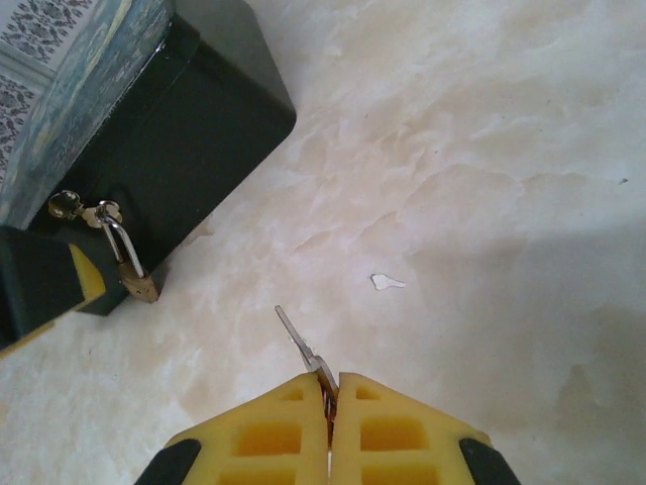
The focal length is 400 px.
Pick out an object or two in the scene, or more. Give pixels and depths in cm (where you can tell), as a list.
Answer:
- key (301, 343)
- small brass padlock (137, 276): 26.3 cm

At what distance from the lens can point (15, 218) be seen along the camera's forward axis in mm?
262

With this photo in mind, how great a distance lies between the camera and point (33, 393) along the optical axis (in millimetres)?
382

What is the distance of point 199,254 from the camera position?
0.865ft

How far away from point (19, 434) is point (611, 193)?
19.38 inches

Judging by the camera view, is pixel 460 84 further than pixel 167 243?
No

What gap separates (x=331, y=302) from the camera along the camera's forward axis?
0.180 metres

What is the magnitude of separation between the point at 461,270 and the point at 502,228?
0.020 metres

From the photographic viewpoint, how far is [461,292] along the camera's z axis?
143 millimetres

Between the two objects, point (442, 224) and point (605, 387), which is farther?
point (442, 224)

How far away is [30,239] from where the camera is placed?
0.214 m

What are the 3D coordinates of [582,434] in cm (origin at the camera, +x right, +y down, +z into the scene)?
(7.2, 5.2, 10.9)

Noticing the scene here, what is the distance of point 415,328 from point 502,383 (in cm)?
3.5

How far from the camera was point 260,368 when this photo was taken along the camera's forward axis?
19.6cm

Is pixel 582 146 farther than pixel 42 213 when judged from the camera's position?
No

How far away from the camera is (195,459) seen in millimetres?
60

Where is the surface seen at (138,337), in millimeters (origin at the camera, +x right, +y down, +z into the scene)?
(-132, 65, 283)

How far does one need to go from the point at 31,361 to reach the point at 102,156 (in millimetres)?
324
